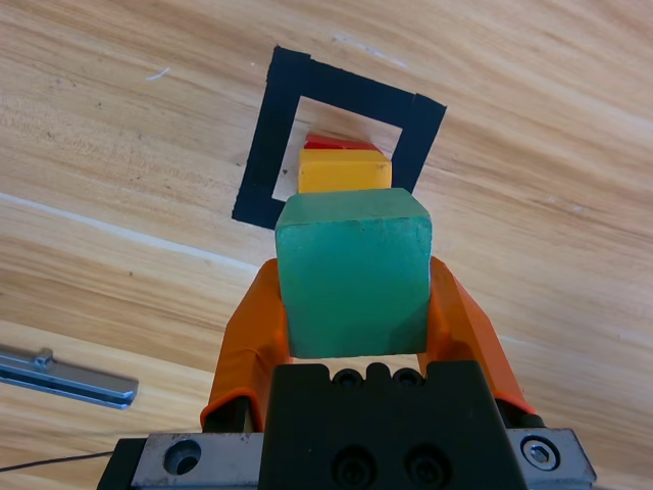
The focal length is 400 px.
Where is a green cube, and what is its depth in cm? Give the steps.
Position in the image: (354, 271)
Edges: (279, 277), (429, 269)
Apparent size = √((429 - 279)² + (277 - 269)²) = 150 px
Actual size ≈ 4.2 cm
Depth = focal length · actual size / apparent size = 400 · 4.2 / 150 = 11.2 cm
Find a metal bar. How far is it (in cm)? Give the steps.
Position in the image: (61, 372)
Edges: (62, 395), (70, 362)
Apparent size = √((70 - 62)² + (395 - 362)²) = 34 px
Actual size ≈ 2.2 cm
Depth = focal length · actual size / apparent size = 400 · 2.2 / 34 = 25.9 cm
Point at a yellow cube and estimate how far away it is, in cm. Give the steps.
Position in the image: (345, 172)
Edges: (299, 170), (391, 170)
Apparent size = 391 - 299 = 92 px
Actual size ≈ 3.7 cm
Depth = focal length · actual size / apparent size = 400 · 3.7 / 92 = 16.1 cm
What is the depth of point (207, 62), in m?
0.221
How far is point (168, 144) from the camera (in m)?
0.236
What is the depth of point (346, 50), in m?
0.220
